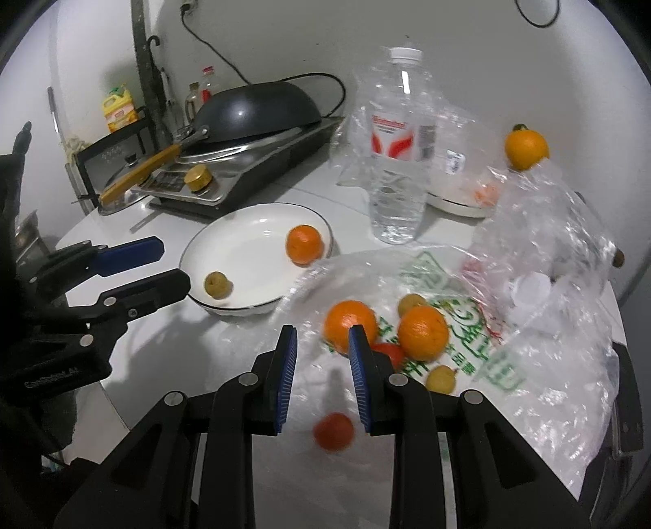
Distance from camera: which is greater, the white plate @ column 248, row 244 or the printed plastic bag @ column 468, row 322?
white plate
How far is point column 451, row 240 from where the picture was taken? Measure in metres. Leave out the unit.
0.301
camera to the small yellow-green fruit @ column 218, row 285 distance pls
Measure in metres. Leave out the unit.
0.237
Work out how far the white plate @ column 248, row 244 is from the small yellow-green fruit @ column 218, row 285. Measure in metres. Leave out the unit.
0.087
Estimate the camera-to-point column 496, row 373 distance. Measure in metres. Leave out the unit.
0.165
